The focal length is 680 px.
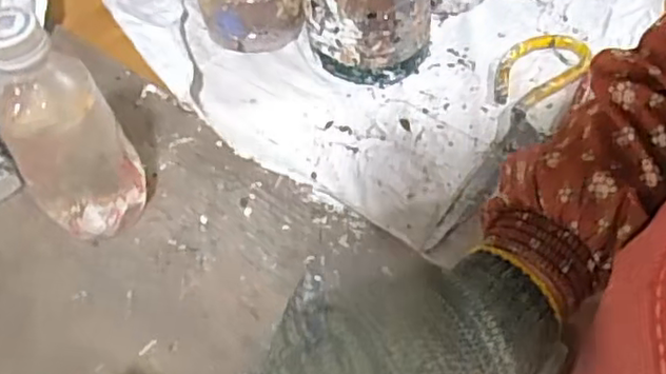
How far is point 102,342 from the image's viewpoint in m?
0.429

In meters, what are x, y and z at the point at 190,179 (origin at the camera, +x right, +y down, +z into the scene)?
(-0.099, -0.007, 0.489)

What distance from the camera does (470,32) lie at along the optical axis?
574 millimetres

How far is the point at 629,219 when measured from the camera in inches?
12.38

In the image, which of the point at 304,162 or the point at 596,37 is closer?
the point at 304,162

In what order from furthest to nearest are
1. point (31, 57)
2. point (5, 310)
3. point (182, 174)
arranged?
point (182, 174) > point (5, 310) > point (31, 57)

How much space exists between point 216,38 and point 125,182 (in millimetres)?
184

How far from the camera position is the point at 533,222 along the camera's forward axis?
0.332 metres

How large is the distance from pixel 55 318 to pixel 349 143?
0.225 meters

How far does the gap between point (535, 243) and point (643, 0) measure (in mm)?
384

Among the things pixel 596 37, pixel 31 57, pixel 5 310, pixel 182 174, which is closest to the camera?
pixel 31 57

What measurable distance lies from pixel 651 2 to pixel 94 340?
53.0 cm

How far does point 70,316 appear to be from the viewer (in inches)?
17.30

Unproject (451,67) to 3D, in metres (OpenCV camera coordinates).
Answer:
(0.098, -0.099, 0.552)

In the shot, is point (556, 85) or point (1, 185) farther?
point (556, 85)

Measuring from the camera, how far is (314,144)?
0.516 m

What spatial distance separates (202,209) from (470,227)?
0.180 meters

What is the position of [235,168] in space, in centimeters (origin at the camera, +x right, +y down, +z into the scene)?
(-6.9, -1.5, 49.7)

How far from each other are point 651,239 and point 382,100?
277mm

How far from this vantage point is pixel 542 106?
1.735 feet

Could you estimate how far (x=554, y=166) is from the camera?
332mm

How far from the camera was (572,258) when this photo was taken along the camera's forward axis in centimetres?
32.0
